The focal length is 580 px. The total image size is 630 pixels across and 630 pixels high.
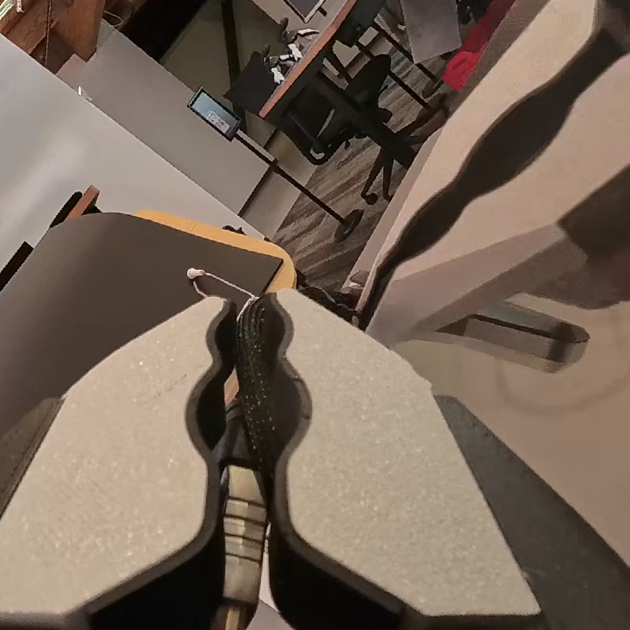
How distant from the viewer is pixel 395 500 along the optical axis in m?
0.076

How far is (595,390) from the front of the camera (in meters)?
0.396

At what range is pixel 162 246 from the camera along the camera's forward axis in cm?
58.5

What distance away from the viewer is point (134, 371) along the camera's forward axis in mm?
96

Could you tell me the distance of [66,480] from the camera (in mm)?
74

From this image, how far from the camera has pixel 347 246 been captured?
3.503 m

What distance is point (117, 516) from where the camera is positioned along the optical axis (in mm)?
70

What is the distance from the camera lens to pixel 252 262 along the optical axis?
54.9 centimetres
